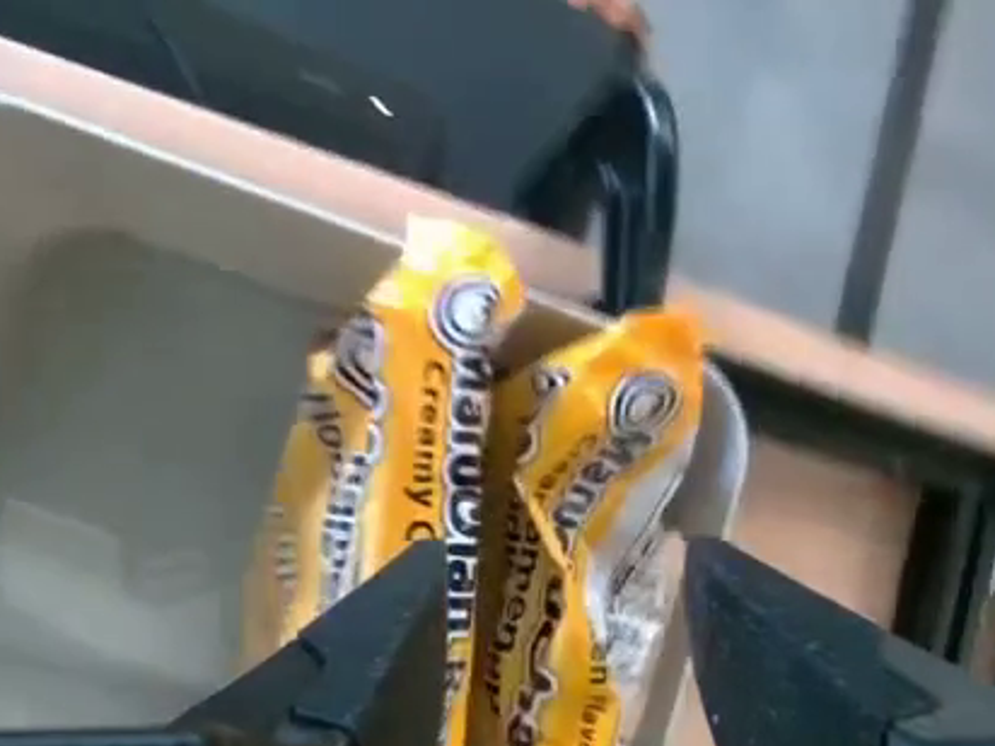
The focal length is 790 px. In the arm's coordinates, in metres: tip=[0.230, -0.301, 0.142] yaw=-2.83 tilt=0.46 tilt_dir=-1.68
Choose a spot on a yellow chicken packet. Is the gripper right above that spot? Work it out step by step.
Yellow chicken packet: pixel (380, 484)
Going straight down, the gripper lands at: (498, 543)
Error right in the picture ≈ -0.026 m
Error up in the picture ≈ 0.013 m
Picture right, in the arm's axes = (cos(yaw), sin(yaw)) = (cos(-2.83), sin(-2.83)) = (-0.952, -0.307)
Picture up, in the arm's axes = (-sin(yaw), cos(yaw)) = (0.307, -0.952)
Move = error right * picture right + error up * picture up = -0.026 * (-0.952, -0.307) + 0.013 * (0.307, -0.952) = (0.029, -0.004) m
Target = tip + move = (0.230, -0.301) + (0.029, -0.004) = (0.259, -0.305) m
Length of the move = sqrt(0.029^2 + (-0.004)^2) = 0.029 m
Lined up (within 0.02 m)? 0.029 >= 0.02, so no
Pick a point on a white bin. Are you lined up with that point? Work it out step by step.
White bin: pixel (3, 414)
Going straight down, the gripper lands at: (498, 543)
Error right in the picture ≈ -0.131 m
Error up in the picture ≈ 0.033 m
Picture right, in the arm's axes = (cos(yaw), sin(yaw)) = (cos(-2.83), sin(-2.83)) = (-0.952, -0.307)
Picture up, in the arm's axes = (-sin(yaw), cos(yaw)) = (0.307, -0.952)
Move = error right * picture right + error up * picture up = -0.131 * (-0.952, -0.307) + 0.033 * (0.307, -0.952) = (0.135, 0.009) m
Target = tip + move = (0.230, -0.301) + (0.135, 0.009) = (0.365, -0.292) m
Length of the move = sqrt(0.135^2 + 0.009^2) = 0.135 m
Lined up (within 0.02 m)? 0.135 >= 0.02, so no
